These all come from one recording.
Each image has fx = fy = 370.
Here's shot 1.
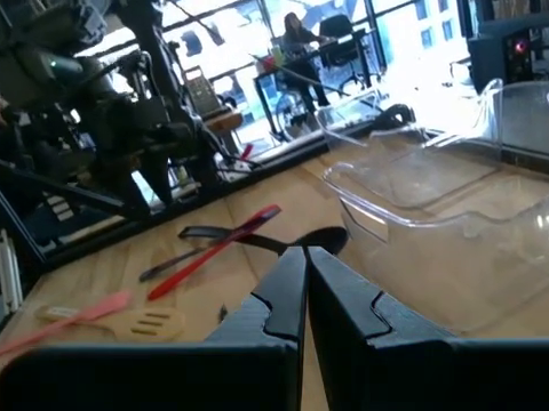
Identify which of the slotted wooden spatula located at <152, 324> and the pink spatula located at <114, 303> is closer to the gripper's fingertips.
slotted wooden spatula

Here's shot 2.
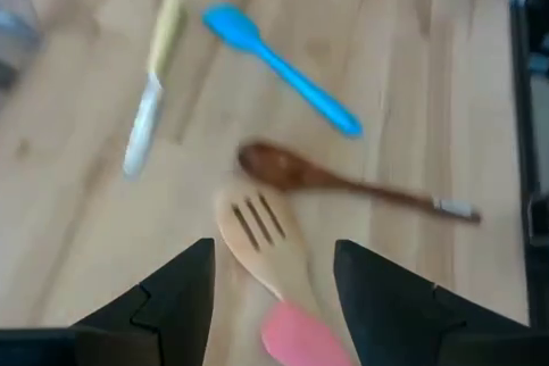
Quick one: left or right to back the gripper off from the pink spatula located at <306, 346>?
left

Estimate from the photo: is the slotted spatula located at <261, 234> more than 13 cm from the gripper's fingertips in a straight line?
Yes.

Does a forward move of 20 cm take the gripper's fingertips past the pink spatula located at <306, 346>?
Yes.

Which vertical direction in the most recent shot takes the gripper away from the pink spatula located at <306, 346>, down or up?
up

